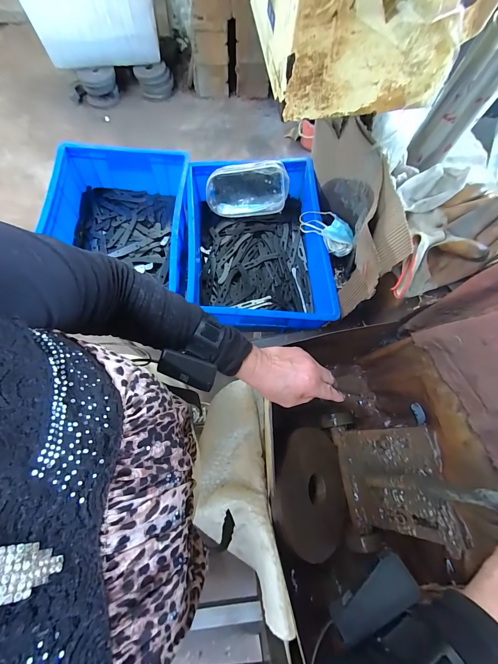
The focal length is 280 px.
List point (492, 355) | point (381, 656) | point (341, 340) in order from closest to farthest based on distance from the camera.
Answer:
point (381, 656)
point (492, 355)
point (341, 340)

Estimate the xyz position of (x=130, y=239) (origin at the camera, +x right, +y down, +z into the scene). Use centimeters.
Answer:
(-29.5, -22.9, 68.3)

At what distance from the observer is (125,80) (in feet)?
5.50

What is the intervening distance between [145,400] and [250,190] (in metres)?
0.63

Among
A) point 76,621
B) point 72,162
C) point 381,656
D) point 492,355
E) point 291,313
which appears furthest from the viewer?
point 72,162

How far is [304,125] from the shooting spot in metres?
1.59

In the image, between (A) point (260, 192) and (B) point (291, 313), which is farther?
(A) point (260, 192)

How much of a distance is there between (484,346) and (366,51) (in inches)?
13.54

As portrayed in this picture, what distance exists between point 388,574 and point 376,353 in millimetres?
343

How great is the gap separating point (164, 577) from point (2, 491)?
0.12 m

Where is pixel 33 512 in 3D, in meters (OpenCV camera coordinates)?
(-0.113, 0.094, 0.145)

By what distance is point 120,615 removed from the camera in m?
0.16

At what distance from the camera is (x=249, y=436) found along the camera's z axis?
0.50 m

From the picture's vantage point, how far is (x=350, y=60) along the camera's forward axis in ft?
0.98

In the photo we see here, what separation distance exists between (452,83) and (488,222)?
0.20m

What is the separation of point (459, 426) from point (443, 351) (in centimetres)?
9.5

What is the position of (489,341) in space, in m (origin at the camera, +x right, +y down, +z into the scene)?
(0.273, 0.010, 0.330)

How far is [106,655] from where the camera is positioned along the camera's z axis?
0.15 m

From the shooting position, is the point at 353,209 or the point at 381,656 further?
the point at 353,209

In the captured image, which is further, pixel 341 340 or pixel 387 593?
pixel 341 340

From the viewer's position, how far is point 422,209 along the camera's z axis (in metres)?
0.44

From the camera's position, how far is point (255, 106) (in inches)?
67.88

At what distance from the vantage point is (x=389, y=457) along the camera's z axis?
1.489 feet
